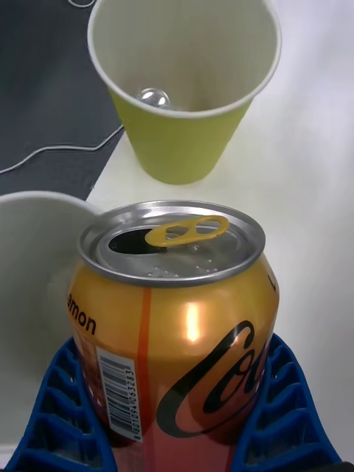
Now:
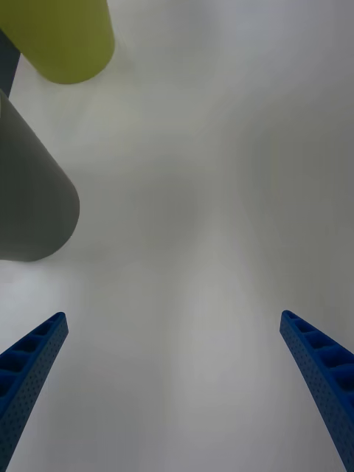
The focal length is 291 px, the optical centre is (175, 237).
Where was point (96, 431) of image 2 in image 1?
out of view
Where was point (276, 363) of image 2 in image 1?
out of view
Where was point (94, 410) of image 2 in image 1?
out of view
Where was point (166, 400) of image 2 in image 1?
out of view
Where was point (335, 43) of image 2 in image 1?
out of view
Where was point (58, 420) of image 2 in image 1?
out of view
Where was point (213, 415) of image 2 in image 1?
out of view
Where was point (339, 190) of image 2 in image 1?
out of view
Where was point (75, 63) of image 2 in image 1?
[182, 176]
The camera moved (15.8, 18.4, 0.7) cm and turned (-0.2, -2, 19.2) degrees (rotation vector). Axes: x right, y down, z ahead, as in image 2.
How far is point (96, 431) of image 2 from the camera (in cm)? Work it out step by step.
Same point in image 1: out of view, so can't triangulate
Depth by eye ≈ 37.7 cm
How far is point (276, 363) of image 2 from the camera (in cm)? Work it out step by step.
Same point in image 1: out of view, so can't triangulate
Depth by eye ≈ 37.1 cm
